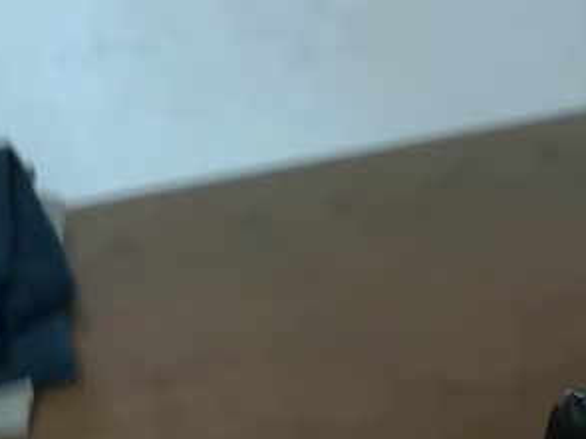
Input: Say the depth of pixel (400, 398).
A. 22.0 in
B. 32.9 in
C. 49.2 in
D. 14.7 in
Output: D
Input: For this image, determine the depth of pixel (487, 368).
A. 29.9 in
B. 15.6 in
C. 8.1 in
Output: B
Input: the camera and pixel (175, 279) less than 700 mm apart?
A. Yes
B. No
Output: A
